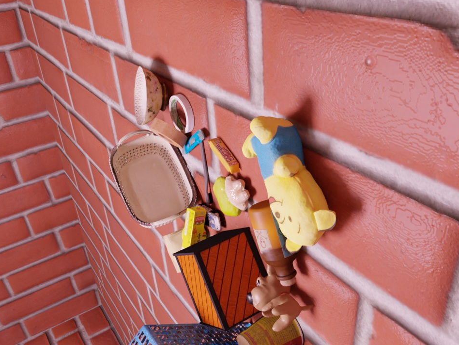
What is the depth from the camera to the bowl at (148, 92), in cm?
108.9
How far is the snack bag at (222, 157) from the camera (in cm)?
92.5
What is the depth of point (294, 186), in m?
0.662
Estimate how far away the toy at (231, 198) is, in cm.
93.2
